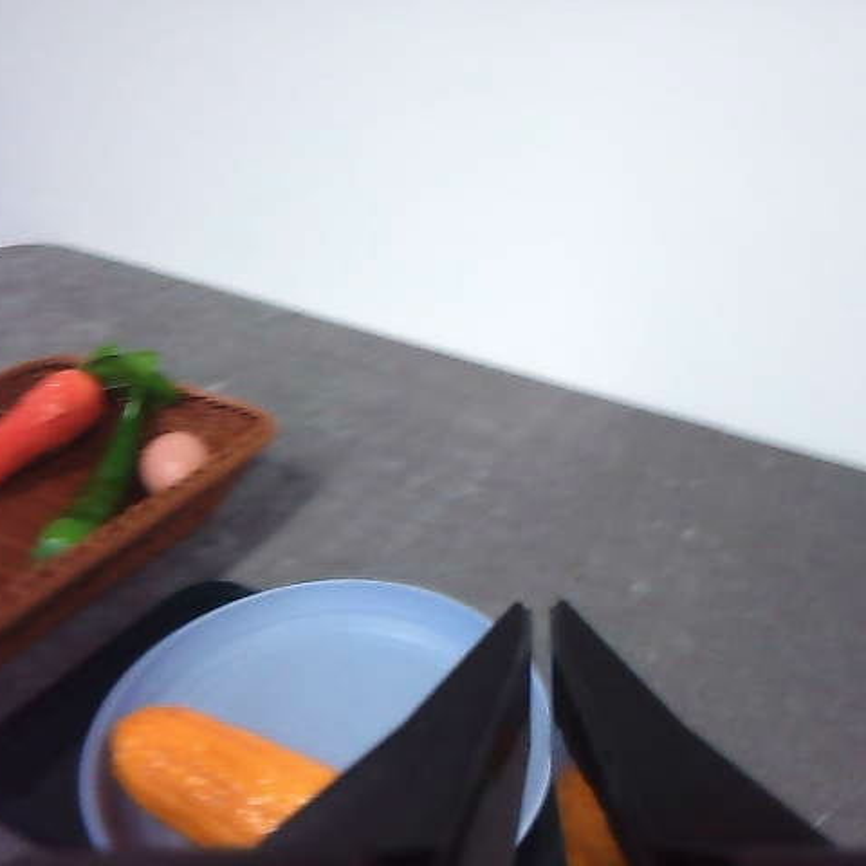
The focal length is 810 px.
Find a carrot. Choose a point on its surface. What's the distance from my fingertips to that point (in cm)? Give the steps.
Where the fingertips would meet: pixel (542, 625), depth: about 12.3 cm
Carrot: pixel (62, 405), depth: about 51.6 cm
Forward = object depth - fingertip depth = 51.6 - 12.3 = 39.3 cm
Right of the fingertips: about -30.0 cm
Down from the fingertips: about -4.6 cm
Distance = sqrt(forward^2 + right^2 + down^2) = sqrt(39.3^2 + (-30.0)^2 + (-4.6)^2) = 49.7 cm
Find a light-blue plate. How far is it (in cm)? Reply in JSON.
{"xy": [318, 666], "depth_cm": 42.3}
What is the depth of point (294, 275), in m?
0.861
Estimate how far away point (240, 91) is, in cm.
79.0
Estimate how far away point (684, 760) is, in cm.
7.7
